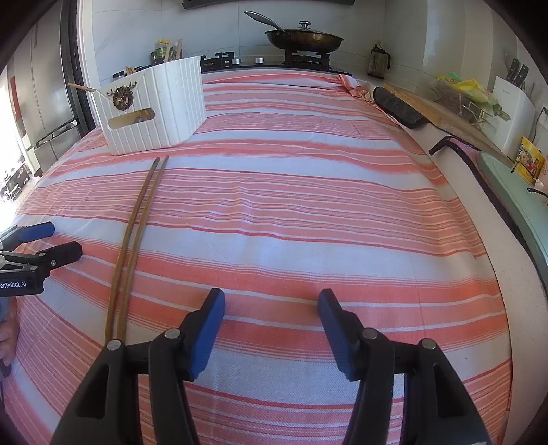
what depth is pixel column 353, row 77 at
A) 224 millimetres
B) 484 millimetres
B
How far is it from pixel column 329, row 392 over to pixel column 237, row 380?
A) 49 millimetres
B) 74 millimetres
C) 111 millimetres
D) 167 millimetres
A
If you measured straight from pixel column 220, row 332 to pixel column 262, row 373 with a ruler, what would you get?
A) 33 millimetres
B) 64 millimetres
A
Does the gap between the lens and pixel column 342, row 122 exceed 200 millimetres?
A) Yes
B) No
A
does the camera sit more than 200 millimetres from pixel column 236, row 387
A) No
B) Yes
A
